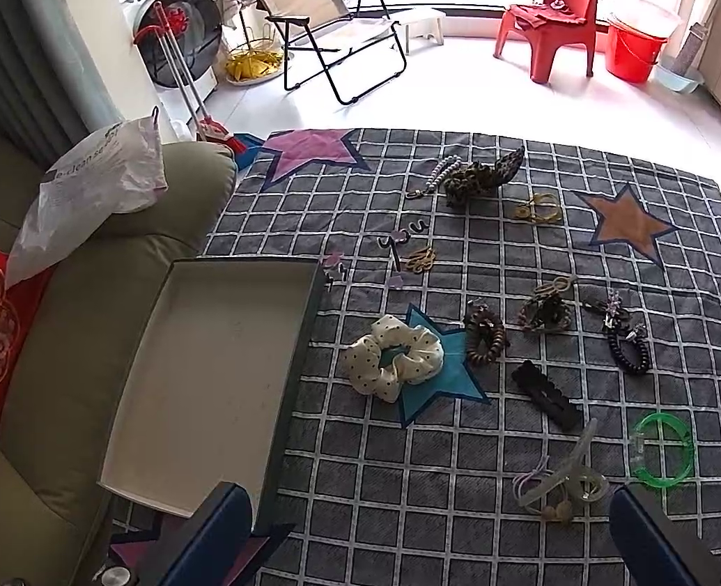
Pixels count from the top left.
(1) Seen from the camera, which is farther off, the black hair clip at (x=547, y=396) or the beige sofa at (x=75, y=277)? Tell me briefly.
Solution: the beige sofa
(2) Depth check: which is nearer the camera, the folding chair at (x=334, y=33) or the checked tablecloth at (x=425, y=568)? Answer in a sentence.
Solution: The checked tablecloth is nearer.
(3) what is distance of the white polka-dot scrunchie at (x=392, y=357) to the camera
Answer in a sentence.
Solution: The depth is 0.422 metres.
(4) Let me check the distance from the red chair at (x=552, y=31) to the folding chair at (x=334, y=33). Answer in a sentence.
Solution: It comes to 0.971 metres.
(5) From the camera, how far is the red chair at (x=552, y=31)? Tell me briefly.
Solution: Close to 1.558 metres.
